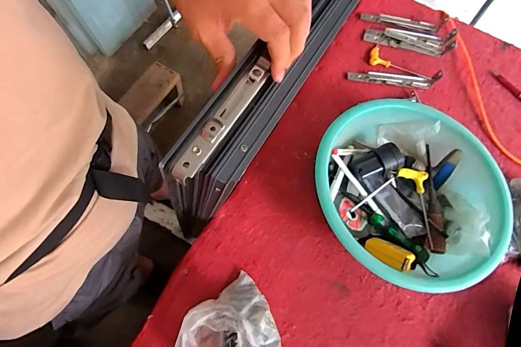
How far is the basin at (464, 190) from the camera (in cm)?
58.0
